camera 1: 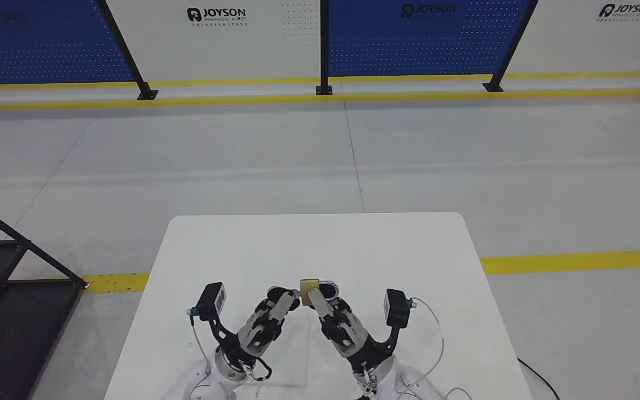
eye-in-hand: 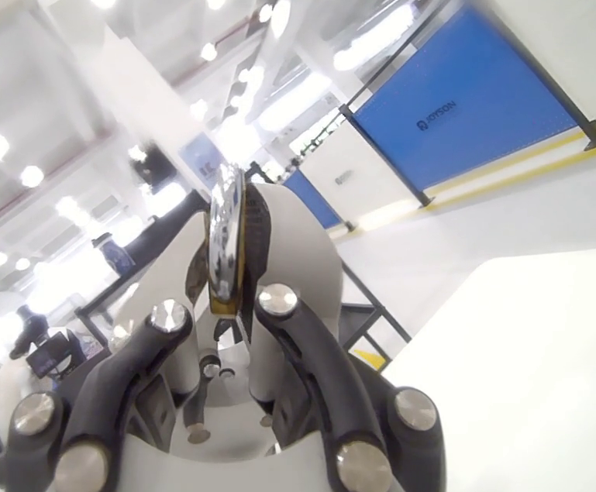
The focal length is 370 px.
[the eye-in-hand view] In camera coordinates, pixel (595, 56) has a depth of 191 centimeters.
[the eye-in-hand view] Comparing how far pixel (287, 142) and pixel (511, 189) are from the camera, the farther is pixel (287, 142).
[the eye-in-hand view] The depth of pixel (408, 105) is 291 centimeters.
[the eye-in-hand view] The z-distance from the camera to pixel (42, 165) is 460 centimeters.
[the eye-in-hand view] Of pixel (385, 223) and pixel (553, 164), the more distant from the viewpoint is pixel (385, 223).
